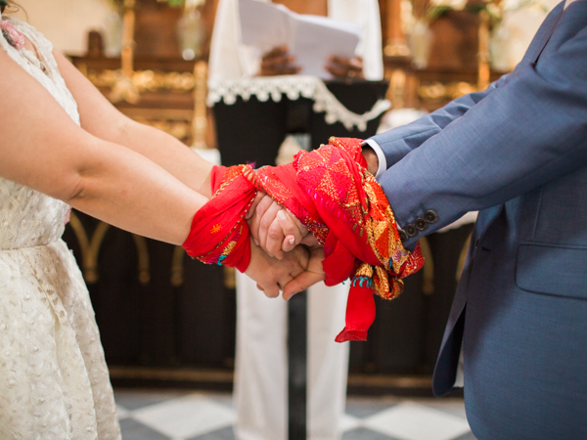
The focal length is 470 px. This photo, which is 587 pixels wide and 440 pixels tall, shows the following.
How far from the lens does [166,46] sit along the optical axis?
3.16 meters

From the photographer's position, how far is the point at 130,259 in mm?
2084

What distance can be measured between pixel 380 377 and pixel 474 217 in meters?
0.86

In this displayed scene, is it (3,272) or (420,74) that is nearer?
(3,272)

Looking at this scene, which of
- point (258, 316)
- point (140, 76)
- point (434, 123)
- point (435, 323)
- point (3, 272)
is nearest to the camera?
point (3, 272)

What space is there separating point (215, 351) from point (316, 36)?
4.92 feet

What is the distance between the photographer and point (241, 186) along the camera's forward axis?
855mm

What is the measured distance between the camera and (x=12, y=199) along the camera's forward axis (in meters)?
0.63

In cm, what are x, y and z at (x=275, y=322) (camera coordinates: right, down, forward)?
(-6, 35, 158)

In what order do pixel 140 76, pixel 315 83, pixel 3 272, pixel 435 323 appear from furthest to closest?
pixel 140 76, pixel 435 323, pixel 315 83, pixel 3 272

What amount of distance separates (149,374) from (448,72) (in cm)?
240

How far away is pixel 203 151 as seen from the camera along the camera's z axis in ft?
6.42

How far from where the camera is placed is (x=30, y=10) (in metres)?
2.84

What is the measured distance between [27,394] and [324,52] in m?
0.98

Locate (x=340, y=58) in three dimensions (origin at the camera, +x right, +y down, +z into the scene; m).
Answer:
(0.12, -0.42, 1.22)

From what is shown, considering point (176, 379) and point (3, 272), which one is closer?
point (3, 272)

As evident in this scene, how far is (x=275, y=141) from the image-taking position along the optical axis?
1243mm

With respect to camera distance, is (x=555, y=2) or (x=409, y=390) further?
(x=555, y=2)

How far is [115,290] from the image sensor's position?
209 centimetres

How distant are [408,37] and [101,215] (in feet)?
9.29

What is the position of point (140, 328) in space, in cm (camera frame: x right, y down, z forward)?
(-69, 49, 212)

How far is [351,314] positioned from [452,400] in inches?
60.7

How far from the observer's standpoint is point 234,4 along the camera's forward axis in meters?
1.70
